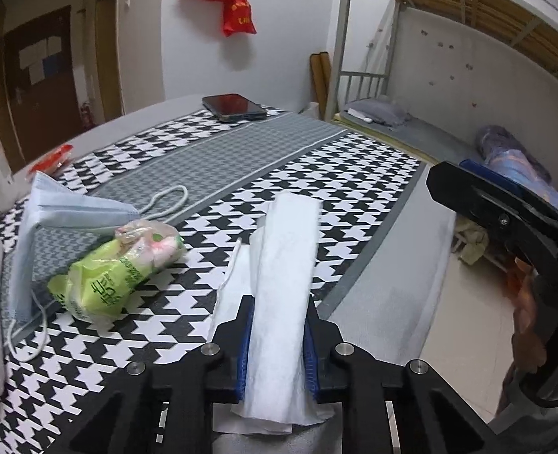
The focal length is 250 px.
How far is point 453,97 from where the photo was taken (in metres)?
1.388

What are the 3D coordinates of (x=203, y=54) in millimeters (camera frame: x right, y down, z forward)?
(-419, -984, 1104)

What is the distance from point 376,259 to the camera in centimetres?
16.3

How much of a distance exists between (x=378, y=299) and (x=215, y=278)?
10.1 cm

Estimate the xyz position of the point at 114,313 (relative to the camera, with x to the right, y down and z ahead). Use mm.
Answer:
(-92, 47, 108)

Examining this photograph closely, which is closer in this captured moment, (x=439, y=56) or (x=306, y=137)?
(x=306, y=137)

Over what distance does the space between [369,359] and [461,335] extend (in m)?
1.194

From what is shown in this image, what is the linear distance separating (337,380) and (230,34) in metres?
1.559

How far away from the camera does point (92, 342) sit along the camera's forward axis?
99mm

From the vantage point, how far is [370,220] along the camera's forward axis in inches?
7.66

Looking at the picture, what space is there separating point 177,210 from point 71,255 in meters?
0.099

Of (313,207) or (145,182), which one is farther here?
(145,182)

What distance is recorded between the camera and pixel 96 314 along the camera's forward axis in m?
0.097

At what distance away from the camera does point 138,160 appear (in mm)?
251

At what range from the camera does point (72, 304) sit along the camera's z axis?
9.0 centimetres

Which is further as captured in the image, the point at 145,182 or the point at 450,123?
the point at 450,123

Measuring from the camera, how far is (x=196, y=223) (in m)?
0.177
